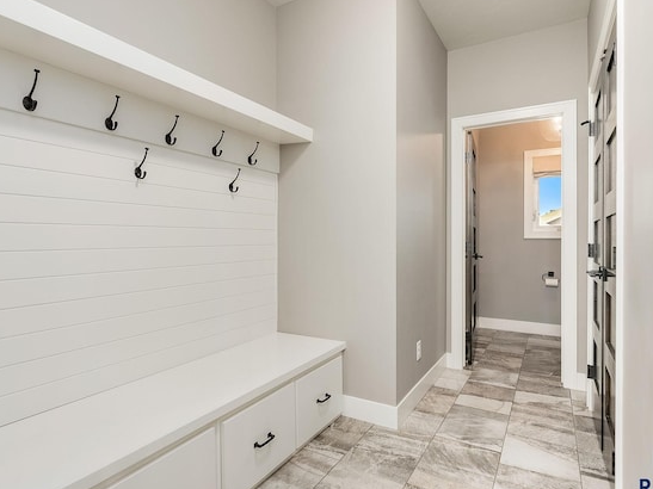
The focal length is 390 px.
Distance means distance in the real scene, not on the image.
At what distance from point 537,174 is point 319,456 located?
13.4ft

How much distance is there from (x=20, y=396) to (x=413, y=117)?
249 centimetres

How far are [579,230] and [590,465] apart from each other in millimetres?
1663

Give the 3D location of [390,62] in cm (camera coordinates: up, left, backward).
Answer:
(106, -37, -228)

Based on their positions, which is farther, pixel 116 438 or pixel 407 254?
pixel 407 254

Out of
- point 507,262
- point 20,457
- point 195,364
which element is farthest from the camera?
point 507,262

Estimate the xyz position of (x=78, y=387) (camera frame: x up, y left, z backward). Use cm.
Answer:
(-56, 98, -150)

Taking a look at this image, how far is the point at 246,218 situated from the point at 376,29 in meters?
1.37

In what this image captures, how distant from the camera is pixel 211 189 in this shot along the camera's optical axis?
6.99ft

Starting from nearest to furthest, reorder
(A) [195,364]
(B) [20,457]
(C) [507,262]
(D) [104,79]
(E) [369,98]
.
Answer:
(B) [20,457]
(D) [104,79]
(A) [195,364]
(E) [369,98]
(C) [507,262]

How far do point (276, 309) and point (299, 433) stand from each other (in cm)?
87

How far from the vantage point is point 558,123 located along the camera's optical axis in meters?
4.13

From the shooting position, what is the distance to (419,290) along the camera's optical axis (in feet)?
9.03

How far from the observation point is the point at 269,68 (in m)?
2.63

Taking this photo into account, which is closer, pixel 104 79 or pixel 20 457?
pixel 20 457

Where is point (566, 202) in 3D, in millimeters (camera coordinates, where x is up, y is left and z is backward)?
(320, -1803, -3013)

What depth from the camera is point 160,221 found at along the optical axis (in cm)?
184

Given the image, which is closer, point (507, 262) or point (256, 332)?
point (256, 332)

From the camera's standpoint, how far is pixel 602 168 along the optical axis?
2.24 metres

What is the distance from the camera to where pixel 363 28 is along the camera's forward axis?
235 cm

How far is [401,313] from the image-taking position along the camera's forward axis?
7.89ft

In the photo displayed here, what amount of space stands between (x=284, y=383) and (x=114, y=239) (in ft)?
3.40

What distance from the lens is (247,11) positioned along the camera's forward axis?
244 centimetres
